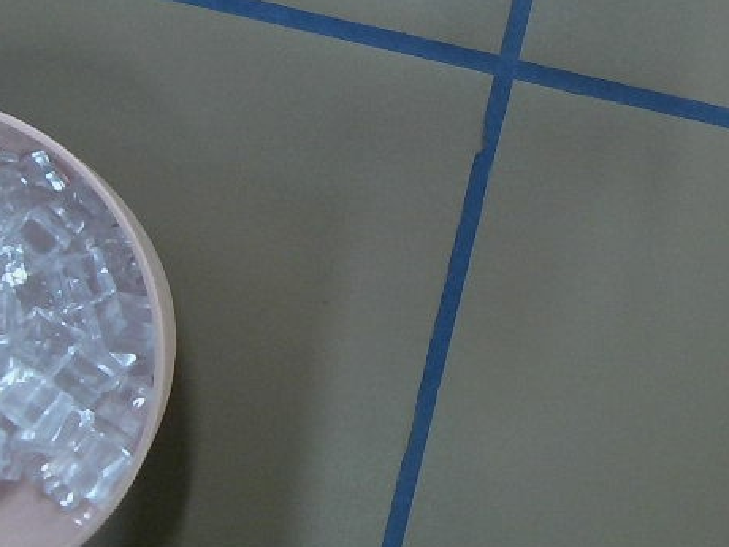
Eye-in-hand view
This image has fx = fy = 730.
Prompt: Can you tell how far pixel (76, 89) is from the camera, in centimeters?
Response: around 38.5cm

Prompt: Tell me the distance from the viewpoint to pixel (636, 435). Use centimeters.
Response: around 37.2cm

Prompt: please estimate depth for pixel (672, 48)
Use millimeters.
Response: around 361mm

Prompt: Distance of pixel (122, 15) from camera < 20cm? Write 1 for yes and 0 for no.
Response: 0

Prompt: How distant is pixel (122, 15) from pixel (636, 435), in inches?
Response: around 13.4in

